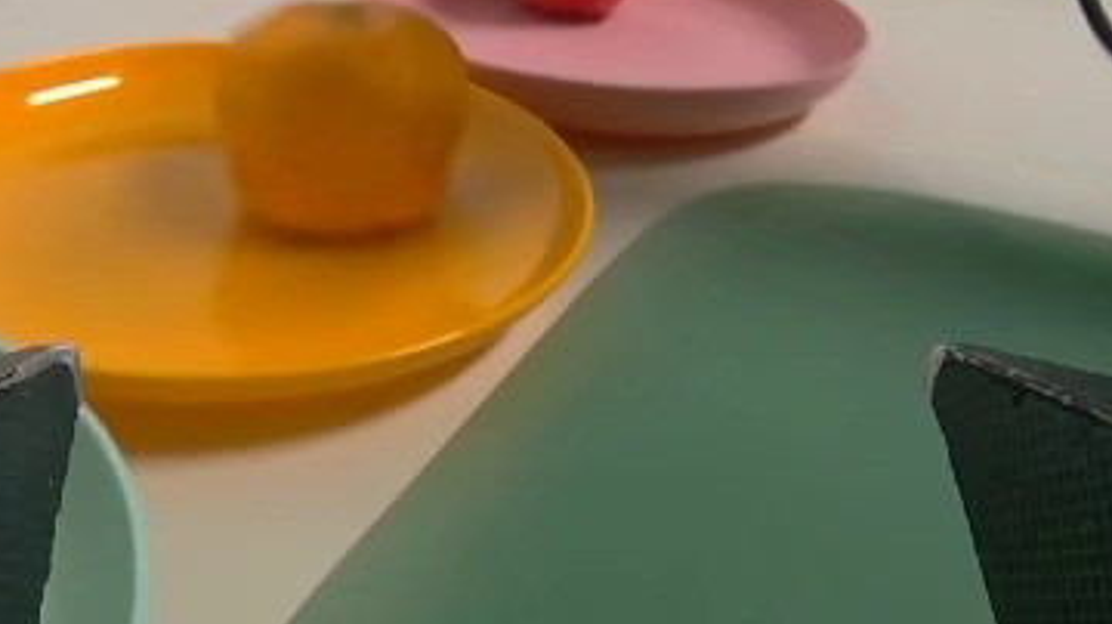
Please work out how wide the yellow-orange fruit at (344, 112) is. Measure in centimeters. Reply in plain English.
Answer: For the yellow-orange fruit at (344, 112), the width is 6.5 cm.
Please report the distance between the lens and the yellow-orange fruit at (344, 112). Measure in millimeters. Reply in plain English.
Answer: The distance between the lens and the yellow-orange fruit at (344, 112) is 309 mm.
